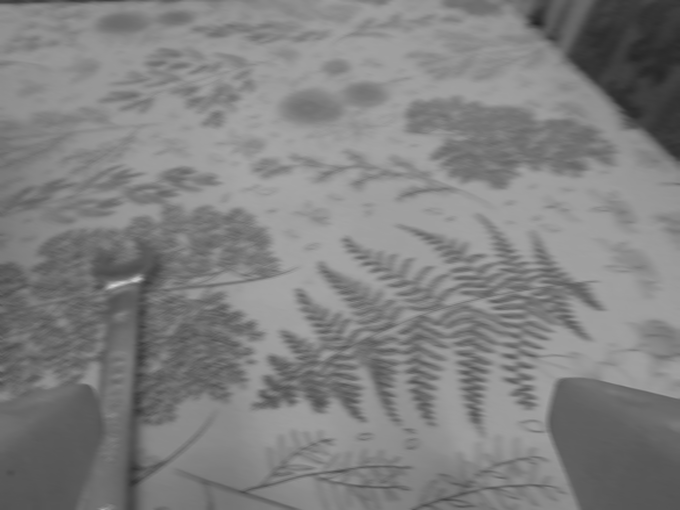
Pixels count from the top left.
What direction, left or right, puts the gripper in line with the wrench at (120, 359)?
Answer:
Left
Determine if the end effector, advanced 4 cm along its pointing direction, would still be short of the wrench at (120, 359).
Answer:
Yep
